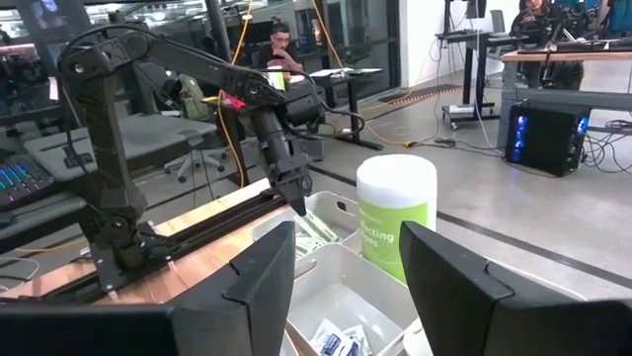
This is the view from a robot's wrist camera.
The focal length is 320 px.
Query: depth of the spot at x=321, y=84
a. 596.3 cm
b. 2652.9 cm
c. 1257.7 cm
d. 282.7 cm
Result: d
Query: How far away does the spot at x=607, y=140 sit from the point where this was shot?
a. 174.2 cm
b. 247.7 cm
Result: b
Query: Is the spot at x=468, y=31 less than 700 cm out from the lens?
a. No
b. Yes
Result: b
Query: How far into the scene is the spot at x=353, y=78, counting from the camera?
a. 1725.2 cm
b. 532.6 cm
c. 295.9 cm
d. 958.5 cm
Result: c
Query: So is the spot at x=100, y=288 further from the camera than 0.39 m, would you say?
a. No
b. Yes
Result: b
